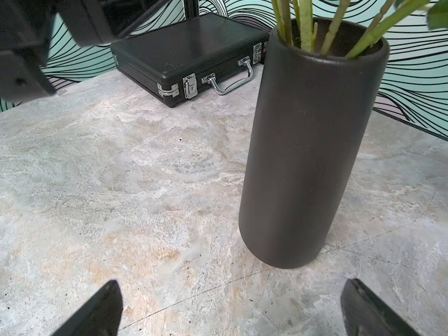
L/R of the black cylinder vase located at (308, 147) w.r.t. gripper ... right
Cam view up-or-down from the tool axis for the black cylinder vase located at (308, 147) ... up
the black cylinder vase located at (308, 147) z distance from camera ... 0.170 meters
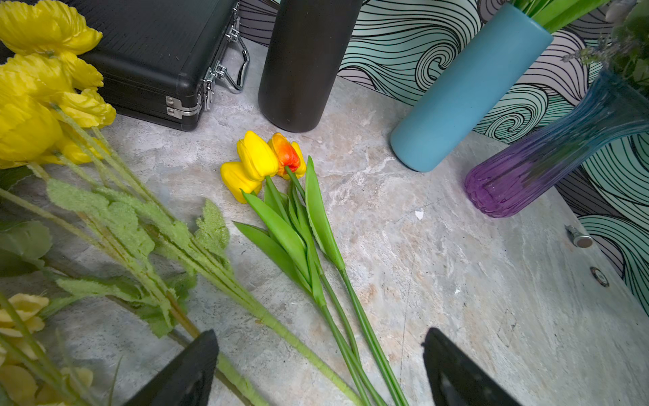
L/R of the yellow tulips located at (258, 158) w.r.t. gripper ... left
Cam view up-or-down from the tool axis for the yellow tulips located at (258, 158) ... up
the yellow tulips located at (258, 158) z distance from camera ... 0.221 meters
